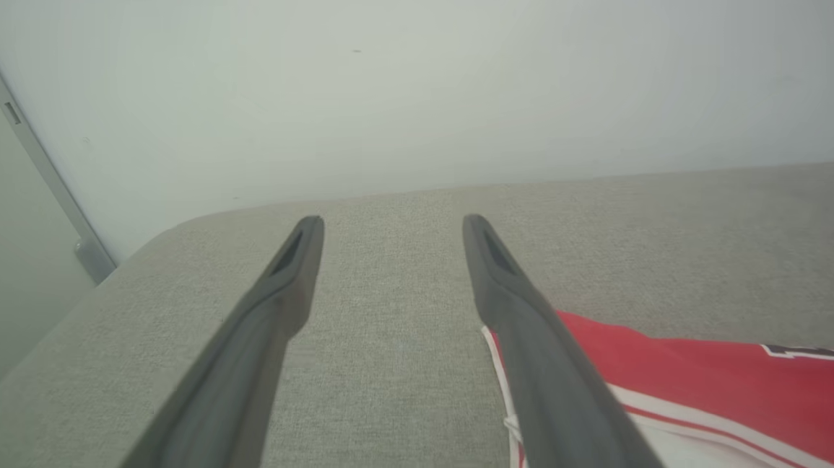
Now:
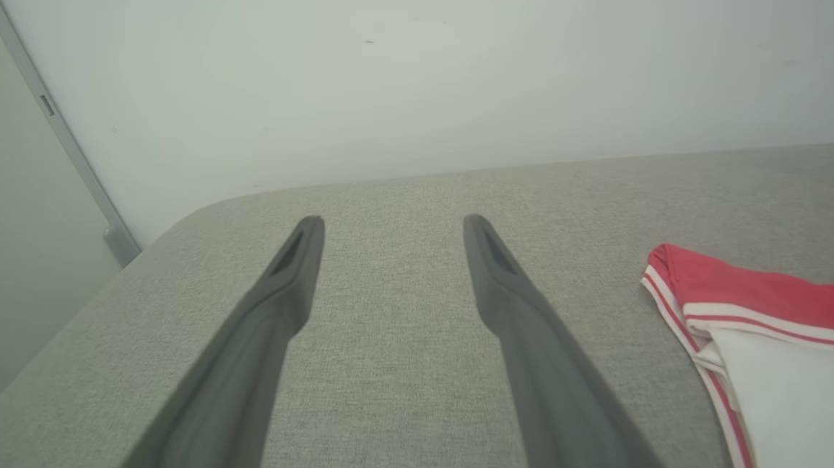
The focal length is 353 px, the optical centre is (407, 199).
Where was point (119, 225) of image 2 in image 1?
[92, 239]
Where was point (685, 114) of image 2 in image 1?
[680, 127]
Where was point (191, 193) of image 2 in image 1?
[168, 206]
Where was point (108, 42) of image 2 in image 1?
[77, 48]
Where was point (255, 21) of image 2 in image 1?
[233, 27]
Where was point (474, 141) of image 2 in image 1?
[464, 154]
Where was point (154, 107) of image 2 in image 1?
[127, 115]
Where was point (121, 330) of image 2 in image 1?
[77, 375]
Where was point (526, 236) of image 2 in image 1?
[522, 268]
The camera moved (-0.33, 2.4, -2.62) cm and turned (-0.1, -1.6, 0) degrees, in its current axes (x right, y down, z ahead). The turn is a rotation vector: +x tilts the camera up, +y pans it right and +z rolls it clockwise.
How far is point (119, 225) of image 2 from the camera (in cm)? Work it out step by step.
Same point in image 1: (92, 239)
Lens distortion: too large to triangulate
Depth ≈ 75.6 cm
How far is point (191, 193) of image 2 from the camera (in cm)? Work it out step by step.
Same point in image 1: (168, 206)
Lens distortion: small
Without the rotation = (168, 206) rotated by (0.1, 1.6, 0) degrees = (182, 205)
Disparity in y = 205 - 193 = 12 px
Pixels from centre = 205 - 199 = 6 px
Depth = (focal length · move down - pixels from centre · move ahead) / disparity = (353 · 2.4 - 6 · (-2.62)) / 12 = (847.2 - (-15.72)) / 12 = 862.92 / 12 = 71.9 cm
